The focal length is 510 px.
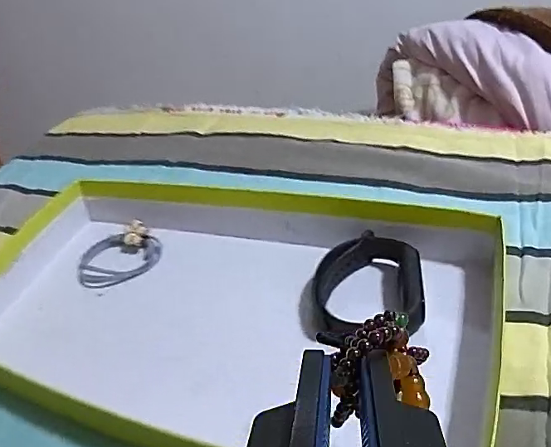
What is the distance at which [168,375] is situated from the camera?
231 millimetres

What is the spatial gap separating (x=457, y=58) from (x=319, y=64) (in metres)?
0.785

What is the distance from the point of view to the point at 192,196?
0.312 meters

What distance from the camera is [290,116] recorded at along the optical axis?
1.453 feet

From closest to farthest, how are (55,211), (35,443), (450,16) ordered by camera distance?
(35,443) → (55,211) → (450,16)

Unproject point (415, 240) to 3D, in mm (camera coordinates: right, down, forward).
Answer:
(74, 9, 266)

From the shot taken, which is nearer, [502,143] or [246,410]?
[246,410]

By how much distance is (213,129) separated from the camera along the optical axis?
445mm

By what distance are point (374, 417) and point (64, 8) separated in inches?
53.17

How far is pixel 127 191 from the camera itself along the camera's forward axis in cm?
33.1

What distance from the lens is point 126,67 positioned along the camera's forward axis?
4.177 feet

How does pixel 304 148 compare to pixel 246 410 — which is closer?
pixel 246 410

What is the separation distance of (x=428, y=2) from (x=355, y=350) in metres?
1.352

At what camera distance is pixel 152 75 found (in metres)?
1.295

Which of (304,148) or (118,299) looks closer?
(118,299)

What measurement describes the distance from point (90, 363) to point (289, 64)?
3.918ft

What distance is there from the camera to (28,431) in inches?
8.40

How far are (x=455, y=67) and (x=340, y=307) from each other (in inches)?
17.89

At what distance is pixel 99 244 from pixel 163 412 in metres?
0.146

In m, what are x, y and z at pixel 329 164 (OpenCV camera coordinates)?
(0.038, -0.043, 0.367)

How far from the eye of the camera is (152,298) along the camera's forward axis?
277 mm

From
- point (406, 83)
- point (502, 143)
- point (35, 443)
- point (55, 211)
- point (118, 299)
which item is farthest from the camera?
point (406, 83)

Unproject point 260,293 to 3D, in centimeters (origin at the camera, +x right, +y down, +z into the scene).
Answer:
(-0.8, 3.7, 26.8)
